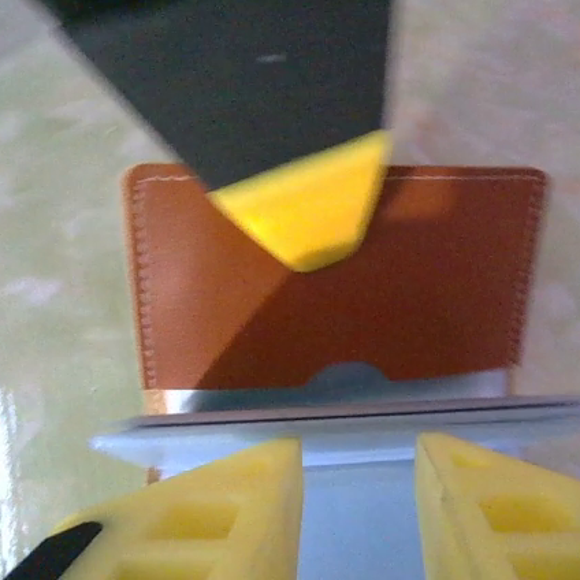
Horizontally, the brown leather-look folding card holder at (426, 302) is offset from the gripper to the right.
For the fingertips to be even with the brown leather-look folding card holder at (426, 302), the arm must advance 5.1 cm.
